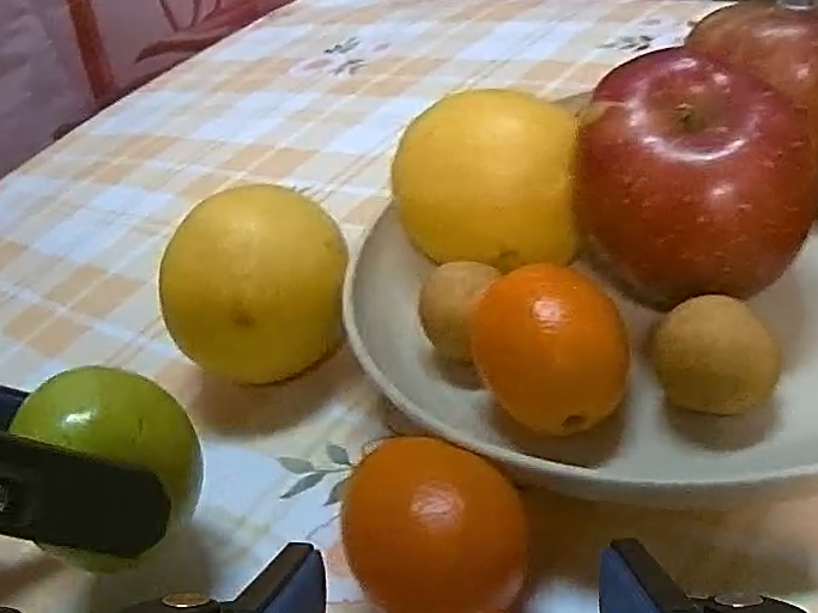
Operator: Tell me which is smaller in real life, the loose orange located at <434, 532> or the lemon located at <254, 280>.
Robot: the loose orange
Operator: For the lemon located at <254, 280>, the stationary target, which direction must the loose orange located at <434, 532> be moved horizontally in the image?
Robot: left
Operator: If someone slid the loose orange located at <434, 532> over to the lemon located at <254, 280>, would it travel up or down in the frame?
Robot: up
